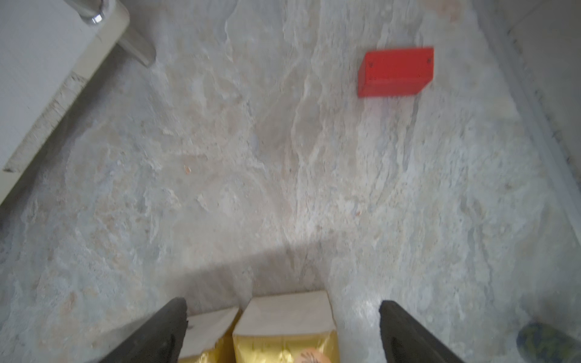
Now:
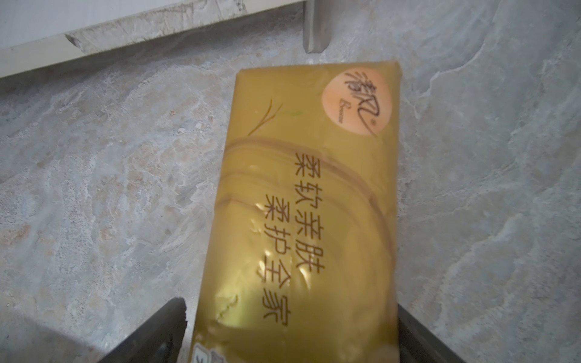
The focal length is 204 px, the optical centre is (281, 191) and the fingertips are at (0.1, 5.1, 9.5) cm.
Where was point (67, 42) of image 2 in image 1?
[7, 173]
